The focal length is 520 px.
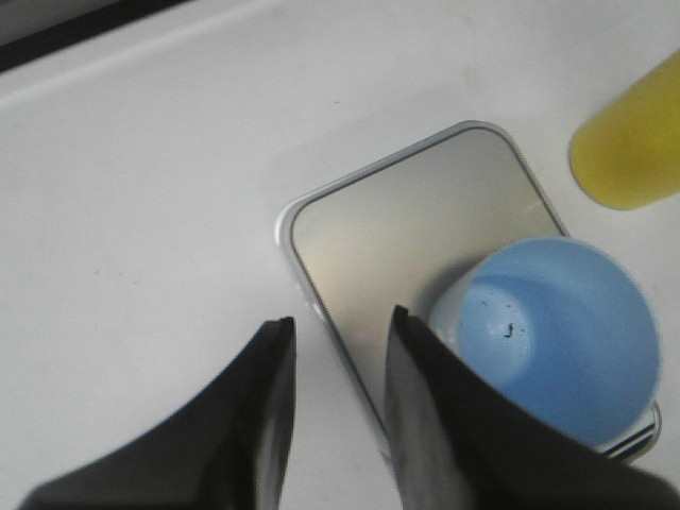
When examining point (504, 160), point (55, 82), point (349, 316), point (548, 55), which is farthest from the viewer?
point (548, 55)

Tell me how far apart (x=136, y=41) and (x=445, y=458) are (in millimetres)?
324

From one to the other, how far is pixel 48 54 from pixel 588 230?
34.6 cm

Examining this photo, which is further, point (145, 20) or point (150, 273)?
point (145, 20)

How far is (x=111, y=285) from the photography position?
0.968ft

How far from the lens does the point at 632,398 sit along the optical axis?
0.610 ft

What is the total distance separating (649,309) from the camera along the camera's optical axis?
0.602 feet

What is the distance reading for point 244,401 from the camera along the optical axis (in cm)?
8.0

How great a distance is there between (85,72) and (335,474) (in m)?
0.276

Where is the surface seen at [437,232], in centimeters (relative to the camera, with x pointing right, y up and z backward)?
(5.1, 0.0, -27.5)

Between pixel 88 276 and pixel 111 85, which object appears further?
pixel 111 85

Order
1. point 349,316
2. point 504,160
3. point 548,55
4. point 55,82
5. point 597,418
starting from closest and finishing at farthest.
1. point 597,418
2. point 349,316
3. point 504,160
4. point 55,82
5. point 548,55

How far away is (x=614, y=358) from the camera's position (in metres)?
0.199

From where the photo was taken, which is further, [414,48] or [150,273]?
[414,48]

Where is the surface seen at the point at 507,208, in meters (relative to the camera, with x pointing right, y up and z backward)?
(0.090, 0.012, -0.281)

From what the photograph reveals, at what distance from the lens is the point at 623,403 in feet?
0.618

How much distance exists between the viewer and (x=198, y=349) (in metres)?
0.292

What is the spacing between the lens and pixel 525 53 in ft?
1.124

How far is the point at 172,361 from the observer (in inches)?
11.40

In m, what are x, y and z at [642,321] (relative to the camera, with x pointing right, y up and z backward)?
(0.107, -0.032, -0.187)

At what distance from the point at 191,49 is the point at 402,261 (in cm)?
18.8

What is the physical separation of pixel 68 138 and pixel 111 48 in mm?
62

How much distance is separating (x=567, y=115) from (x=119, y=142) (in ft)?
0.912
